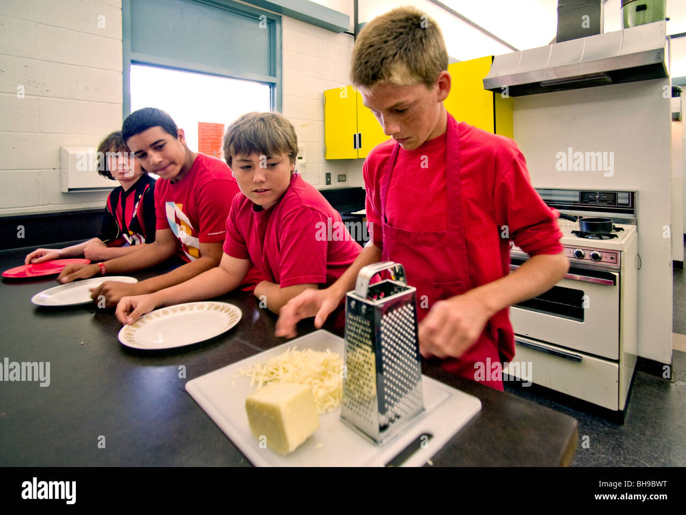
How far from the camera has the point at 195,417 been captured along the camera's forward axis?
668 mm

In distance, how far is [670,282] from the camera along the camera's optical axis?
225 cm

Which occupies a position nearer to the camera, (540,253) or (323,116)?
(540,253)

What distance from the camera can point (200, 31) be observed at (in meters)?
3.00

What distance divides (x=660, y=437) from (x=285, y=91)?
3645 mm

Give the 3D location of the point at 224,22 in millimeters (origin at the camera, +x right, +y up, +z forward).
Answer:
(-984, 1943, 3136)

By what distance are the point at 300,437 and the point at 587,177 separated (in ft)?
8.95

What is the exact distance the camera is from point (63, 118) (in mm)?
2363

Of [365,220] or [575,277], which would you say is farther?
[365,220]

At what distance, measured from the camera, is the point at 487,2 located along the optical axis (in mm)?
4888

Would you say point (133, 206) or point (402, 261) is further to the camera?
point (133, 206)

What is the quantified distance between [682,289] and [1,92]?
18.9 feet

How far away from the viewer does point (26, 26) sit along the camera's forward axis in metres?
2.19

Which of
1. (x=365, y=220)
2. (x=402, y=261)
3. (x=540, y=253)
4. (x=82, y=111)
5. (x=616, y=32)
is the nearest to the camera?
(x=540, y=253)

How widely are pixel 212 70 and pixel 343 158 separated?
1.42 m

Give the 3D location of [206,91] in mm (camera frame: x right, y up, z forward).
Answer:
(-1139, 1385, 3172)

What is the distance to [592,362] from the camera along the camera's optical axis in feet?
6.59

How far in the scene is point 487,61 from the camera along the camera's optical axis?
257cm

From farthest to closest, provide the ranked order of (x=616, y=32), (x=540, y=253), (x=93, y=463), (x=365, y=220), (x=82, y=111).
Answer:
(x=365, y=220), (x=82, y=111), (x=616, y=32), (x=540, y=253), (x=93, y=463)

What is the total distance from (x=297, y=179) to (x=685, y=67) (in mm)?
7840

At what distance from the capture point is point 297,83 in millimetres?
3652

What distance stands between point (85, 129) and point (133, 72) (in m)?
0.59

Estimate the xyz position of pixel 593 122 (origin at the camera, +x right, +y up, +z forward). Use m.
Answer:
(1.63, 0.88, 2.46)
